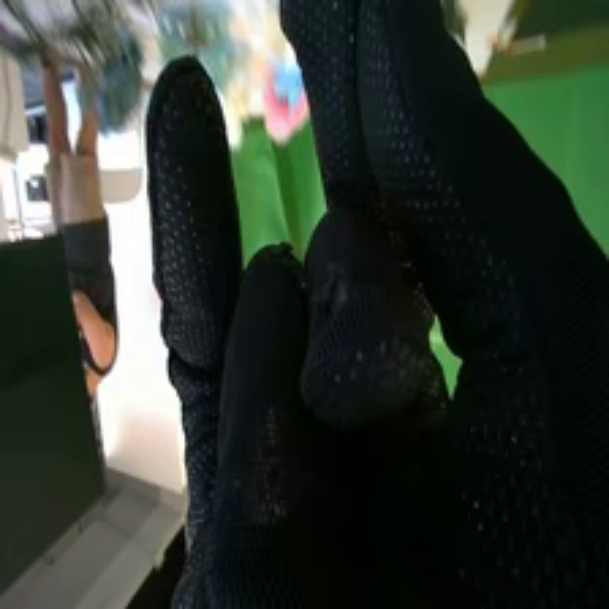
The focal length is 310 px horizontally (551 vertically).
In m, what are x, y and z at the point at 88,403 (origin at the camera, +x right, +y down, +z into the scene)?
(-0.517, 0.135, 0.719)

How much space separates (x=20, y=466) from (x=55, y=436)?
0.06 m

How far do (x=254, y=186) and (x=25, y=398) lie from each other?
0.57 metres

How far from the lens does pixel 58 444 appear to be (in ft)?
2.18

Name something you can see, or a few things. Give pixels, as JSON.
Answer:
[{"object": "blurred pink-and-blue bloom", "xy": [284, 101]}]

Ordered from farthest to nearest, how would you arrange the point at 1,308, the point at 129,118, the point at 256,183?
the point at 256,183
the point at 1,308
the point at 129,118

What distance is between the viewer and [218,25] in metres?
0.20

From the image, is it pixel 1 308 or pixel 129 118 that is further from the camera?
pixel 1 308

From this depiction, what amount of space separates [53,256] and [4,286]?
0.09 meters

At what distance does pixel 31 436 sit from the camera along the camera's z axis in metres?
0.62

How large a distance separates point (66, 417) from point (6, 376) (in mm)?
120

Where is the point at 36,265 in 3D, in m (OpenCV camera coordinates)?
(-0.560, -0.043, 0.630)

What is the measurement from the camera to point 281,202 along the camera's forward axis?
849mm

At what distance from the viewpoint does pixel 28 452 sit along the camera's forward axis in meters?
0.62

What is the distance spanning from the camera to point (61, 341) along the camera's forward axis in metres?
0.67

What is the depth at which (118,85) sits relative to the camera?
0.21m

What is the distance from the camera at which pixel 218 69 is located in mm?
198

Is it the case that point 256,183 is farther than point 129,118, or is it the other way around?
point 256,183
